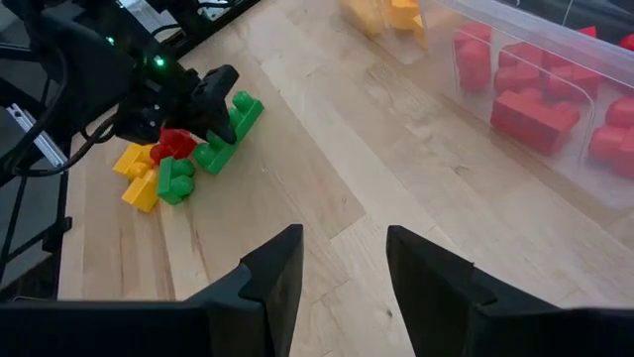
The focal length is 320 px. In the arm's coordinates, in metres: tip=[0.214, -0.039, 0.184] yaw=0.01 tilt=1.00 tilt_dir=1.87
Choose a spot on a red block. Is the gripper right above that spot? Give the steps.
Red block: at (619, 115)
Spot straight below the gripper: (430, 324)
Gap right in the picture ≈ 0.140 m
Gap up in the picture ≈ 0.093 m
Picture right, in the arm's axes = (cos(yaw), sin(yaw)) = (cos(0.01), sin(0.01)) = (1.000, 0.010)
Picture up, in the arm's axes = (-sin(yaw), cos(yaw)) = (-0.010, 1.000)
Move = gap right × picture right + gap up × picture up = 0.140 × (1.000, 0.010) + 0.093 × (-0.010, 1.000) = (0.139, 0.094) m
Goal = tip + move = (0.214, -0.039) + (0.139, 0.094) = (0.353, 0.055) m
Distance to move = √(0.139² + 0.094²) = 0.168 m
Lined up (within 0.02 m)? 0.168 ≥ 0.02, so no
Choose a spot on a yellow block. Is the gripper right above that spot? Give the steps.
Yellow block: at (140, 196)
Spot straight below the gripper: (430, 324)
Gap right in the picture ≈ -0.359 m
Gap up in the picture ≈ 0.183 m
Picture right, in the arm's axes = (cos(yaw), sin(yaw)) = (cos(0.01), sin(0.01)) = (1.000, 0.010)
Picture up, in the arm's axes = (-sin(yaw), cos(yaw)) = (-0.010, 1.000)
Move = gap right × picture right + gap up × picture up = -0.359 × (1.000, 0.010) + 0.183 × (-0.010, 1.000) = (-0.361, 0.179) m
Goal = tip + move = (0.214, -0.039) + (-0.361, 0.179) = (-0.147, 0.140) m
Distance to move = √((-0.361)² + 0.179²) = 0.403 m
Lined up (within 0.02 m)? 0.403 ≥ 0.02, so no
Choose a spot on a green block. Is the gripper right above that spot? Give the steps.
Green block: at (174, 187)
Spot straight below the gripper: (430, 324)
Gap right in the picture ≈ -0.292 m
Gap up in the picture ≈ 0.181 m
Picture right, in the arm's axes = (cos(yaw), sin(yaw)) = (cos(0.01), sin(0.01)) = (1.000, 0.010)
Picture up, in the arm's axes = (-sin(yaw), cos(yaw)) = (-0.010, 1.000)
Move = gap right × picture right + gap up × picture up = -0.292 × (1.000, 0.010) + 0.181 × (-0.010, 1.000) = (-0.294, 0.178) m
Goal = tip + move = (0.214, -0.039) + (-0.294, 0.178) = (-0.080, 0.139) m
Distance to move = √((-0.294)² + 0.178²) = 0.344 m
Lined up (within 0.02 m)? 0.344 ≥ 0.02, so no
